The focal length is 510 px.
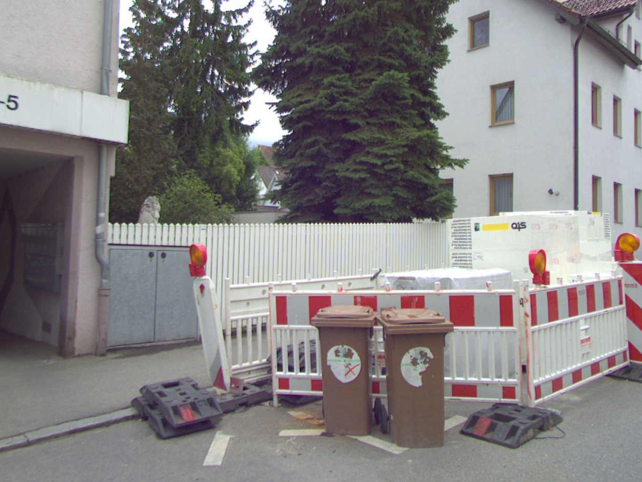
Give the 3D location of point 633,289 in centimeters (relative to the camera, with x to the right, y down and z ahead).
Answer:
(338, 50, 586)

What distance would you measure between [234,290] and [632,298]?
4981 millimetres

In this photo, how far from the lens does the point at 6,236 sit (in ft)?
29.8

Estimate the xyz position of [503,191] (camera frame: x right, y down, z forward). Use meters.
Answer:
(6.16, -1.63, 17.82)

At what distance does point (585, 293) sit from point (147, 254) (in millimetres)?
5000

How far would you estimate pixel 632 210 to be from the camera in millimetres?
18843

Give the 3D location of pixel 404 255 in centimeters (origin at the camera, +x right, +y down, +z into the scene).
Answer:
(167, 27, 1046)

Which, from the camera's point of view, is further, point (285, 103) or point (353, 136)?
point (285, 103)

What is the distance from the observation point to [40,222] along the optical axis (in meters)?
6.93

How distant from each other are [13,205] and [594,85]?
655 inches

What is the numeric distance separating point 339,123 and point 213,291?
535 cm

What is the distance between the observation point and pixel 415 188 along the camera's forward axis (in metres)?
11.0

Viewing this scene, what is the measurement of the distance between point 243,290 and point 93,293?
90.6 inches

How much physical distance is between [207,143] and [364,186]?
2122 cm

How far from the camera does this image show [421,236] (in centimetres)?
1086

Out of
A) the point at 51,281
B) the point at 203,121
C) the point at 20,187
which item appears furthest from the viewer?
the point at 203,121

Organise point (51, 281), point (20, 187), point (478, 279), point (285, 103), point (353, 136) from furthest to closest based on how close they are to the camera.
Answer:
point (285, 103) > point (353, 136) > point (20, 187) > point (51, 281) > point (478, 279)

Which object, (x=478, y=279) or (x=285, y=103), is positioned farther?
(x=285, y=103)

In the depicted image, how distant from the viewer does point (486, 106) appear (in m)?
17.4

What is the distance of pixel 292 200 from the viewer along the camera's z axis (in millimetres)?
11585

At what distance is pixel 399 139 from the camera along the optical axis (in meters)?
10.5

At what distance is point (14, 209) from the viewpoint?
8.74m

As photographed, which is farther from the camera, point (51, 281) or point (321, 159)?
point (321, 159)
